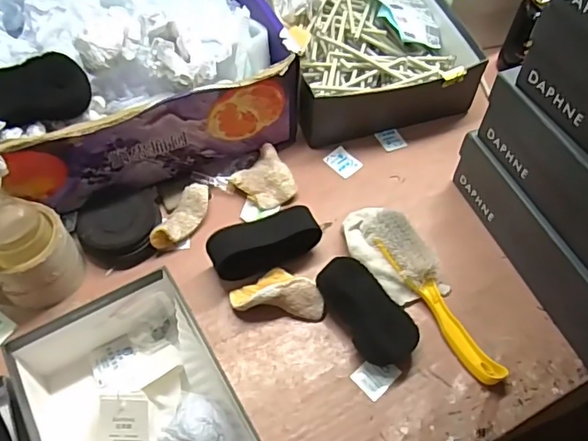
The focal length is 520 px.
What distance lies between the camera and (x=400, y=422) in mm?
525

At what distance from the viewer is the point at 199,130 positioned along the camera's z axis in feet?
2.09

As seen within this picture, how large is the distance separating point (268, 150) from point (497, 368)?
38.3 centimetres

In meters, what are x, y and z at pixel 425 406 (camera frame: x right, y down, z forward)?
(0.136, 0.193, 0.531)

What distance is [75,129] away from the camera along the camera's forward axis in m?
0.56

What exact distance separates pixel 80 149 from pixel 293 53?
0.26m

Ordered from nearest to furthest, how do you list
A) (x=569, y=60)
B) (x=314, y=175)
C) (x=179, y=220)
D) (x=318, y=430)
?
(x=569, y=60)
(x=318, y=430)
(x=179, y=220)
(x=314, y=175)

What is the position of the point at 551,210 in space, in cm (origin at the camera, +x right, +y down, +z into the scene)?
(27.2, -1.1, 53.3)

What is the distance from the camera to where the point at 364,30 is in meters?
0.77

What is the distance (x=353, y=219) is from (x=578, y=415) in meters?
0.55

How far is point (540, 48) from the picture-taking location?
47.6cm

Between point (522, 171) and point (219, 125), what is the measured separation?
0.36 metres

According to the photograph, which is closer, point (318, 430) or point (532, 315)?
point (318, 430)

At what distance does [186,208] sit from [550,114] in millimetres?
418

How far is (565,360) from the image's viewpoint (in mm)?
557

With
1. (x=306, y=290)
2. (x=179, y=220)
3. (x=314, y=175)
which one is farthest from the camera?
(x=314, y=175)

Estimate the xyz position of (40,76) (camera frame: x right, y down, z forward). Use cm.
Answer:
(-26.2, -14.9, 55.8)

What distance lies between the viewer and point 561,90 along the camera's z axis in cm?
47.6

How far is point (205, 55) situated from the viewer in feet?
2.04

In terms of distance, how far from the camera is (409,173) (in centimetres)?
70.0

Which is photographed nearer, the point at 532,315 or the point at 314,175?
the point at 532,315

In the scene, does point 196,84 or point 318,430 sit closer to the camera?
point 318,430

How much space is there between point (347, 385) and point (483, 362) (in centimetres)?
14.8
